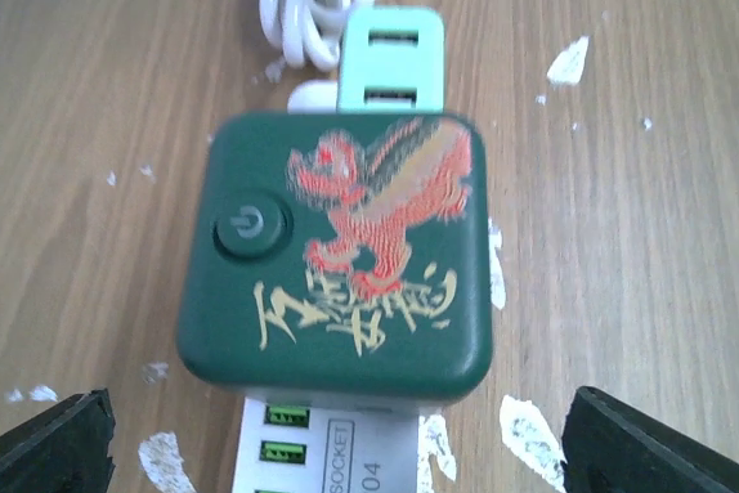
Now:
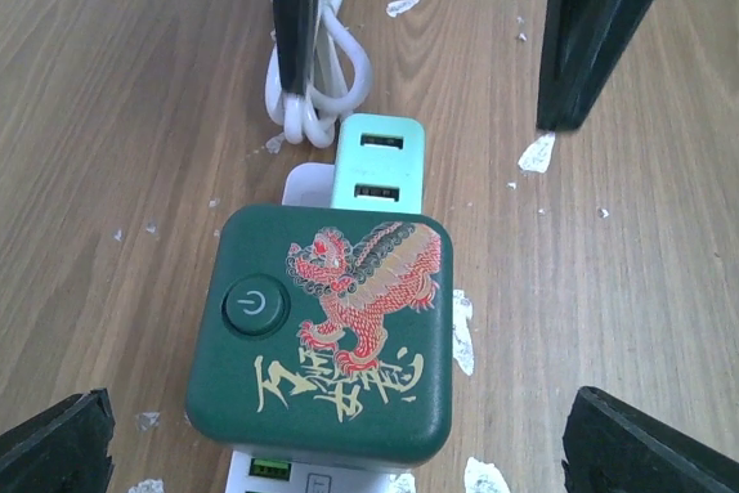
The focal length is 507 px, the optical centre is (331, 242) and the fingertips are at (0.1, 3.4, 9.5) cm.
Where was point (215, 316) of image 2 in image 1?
[206, 240]
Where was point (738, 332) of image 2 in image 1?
out of view
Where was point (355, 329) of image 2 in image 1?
[372, 247]
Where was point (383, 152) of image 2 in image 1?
[395, 50]
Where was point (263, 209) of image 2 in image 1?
[256, 118]
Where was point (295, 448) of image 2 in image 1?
[308, 389]
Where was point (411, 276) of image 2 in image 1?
[436, 180]
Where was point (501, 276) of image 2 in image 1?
[532, 199]
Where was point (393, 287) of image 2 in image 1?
[415, 195]
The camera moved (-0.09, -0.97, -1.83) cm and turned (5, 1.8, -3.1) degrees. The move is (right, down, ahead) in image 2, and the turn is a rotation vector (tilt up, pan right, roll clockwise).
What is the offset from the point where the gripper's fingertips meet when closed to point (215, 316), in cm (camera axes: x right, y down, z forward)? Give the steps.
Match in image 1: (206, 240)
Lens distortion: small
Without the rotation = (206, 240) rotated by (-5, -1.8, 3.1) degrees = (188, 277)
Parallax in y = 277 - 316 = -39 px
Pixels from centre = 277 - 242 = 35 px
Depth = (focal length * move down - pixels from centre * move ahead) / parallax = (507 * (-0.97) - 35 * (-1.83)) / (-39) = (-491.79 - (-64.05)) / (-39) = -427.74 / (-39) = 11.0 cm
Right of the camera = (x - centre x) * depth / focal length = (215 - 331) * 11.0 / 507 = -2.5 cm
Down from the camera = (y - centre y) * depth / focal length = (316 - 242) * 11.0 / 507 = 1.6 cm
From the fingertips = (right, down, depth) - fingertips = (-2.5, 1.6, 11.0) - (0.1, 3.4, 9.5) = (-2.6, -1.8, 1.5) cm
If I closed now, would that point be between the fingertips? no
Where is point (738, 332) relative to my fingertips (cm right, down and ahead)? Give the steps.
Match in image 1: out of view, so can't triangulate
Depth by eye ~ 20.1 cm
Right of the camera ~ 16.4 cm
Down from the camera ~ 3.6 cm
From the fingertips = (right, down, depth) - fingertips = (16.4, 3.6, 20.1) - (0.1, 3.4, 9.5) = (16.3, 0.2, 10.6) cm
If I closed now, would that point be between the fingertips? no
